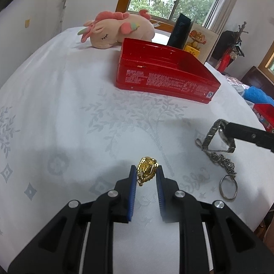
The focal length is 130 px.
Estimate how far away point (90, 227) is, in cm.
4.9
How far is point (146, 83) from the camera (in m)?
0.250
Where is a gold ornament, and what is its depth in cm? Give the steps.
Position in the image: (147, 171)
Edge pixels: (140, 186), (151, 157)
Apparent size = √((151 − 140)² + (186 − 157)²) = 31 px
Real size ≈ 3.0 cm
Depth = focal length × real size / apparent size = 130 × 3.0 / 31 = 12.6 cm
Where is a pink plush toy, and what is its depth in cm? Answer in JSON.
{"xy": [118, 29], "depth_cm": 32.7}
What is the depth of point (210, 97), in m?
0.294
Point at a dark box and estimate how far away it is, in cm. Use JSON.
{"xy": [178, 31], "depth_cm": 36.8}
